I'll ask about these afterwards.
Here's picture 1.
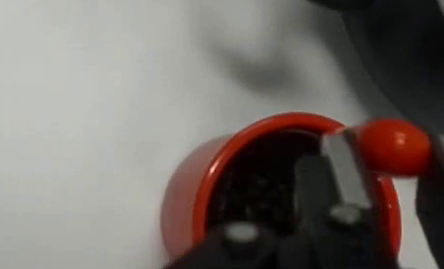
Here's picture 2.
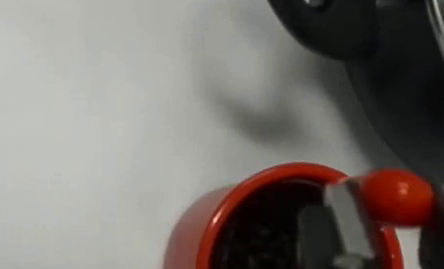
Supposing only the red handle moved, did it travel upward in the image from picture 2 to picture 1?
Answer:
yes
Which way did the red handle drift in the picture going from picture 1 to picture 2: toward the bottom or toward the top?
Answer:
toward the bottom
